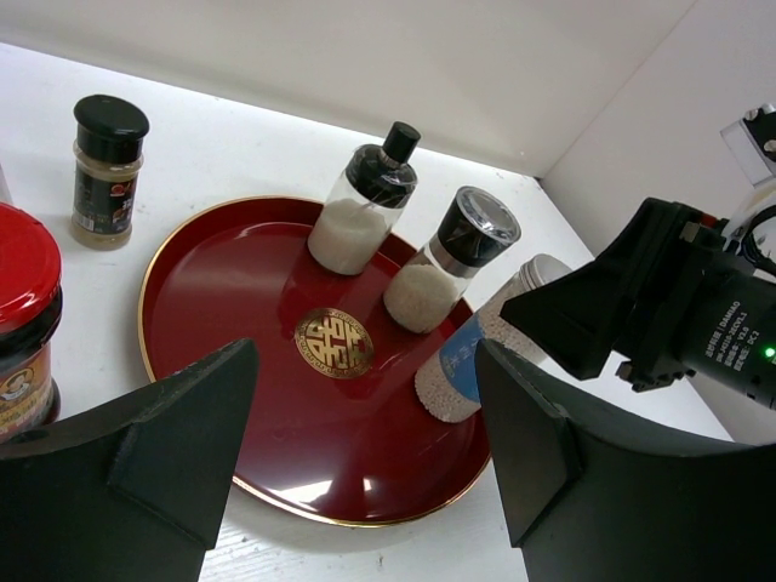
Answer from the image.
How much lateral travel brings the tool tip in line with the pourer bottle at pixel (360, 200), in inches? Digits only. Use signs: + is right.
-0.4

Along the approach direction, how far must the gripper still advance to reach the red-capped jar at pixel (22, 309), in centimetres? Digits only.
1.7

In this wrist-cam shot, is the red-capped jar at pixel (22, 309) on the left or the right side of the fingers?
left

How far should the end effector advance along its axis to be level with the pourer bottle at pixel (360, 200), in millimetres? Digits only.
227

